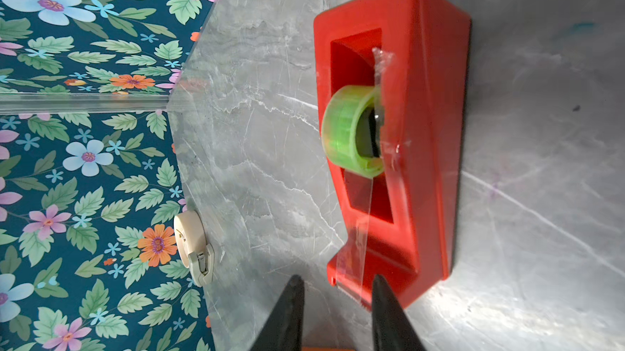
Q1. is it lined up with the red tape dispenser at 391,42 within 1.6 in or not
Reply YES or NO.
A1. NO

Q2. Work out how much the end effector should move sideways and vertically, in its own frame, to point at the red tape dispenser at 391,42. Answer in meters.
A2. right: 0.024 / up: 0.082

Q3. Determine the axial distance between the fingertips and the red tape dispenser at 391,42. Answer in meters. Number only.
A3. 0.044

